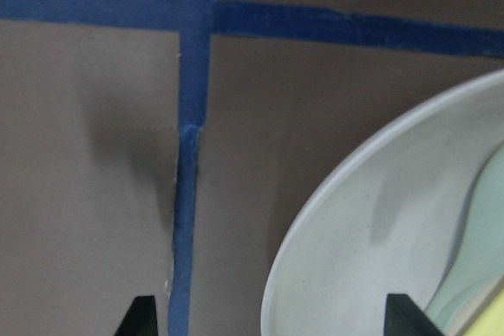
The blue tape grid located at x=198, y=19 lies roughly 10.6 cm from the fingertips.
